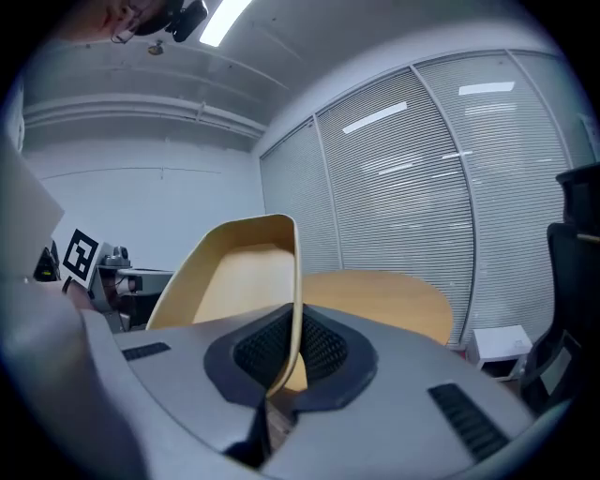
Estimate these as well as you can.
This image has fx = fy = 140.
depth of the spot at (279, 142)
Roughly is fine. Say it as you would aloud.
One hundred sixty-eight centimetres.
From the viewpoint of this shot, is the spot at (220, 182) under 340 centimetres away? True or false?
True.
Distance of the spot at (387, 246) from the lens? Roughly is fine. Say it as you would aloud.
One hundred one centimetres.
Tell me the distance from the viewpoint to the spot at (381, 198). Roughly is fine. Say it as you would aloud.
One hundred centimetres.
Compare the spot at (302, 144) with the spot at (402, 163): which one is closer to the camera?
The spot at (402, 163).
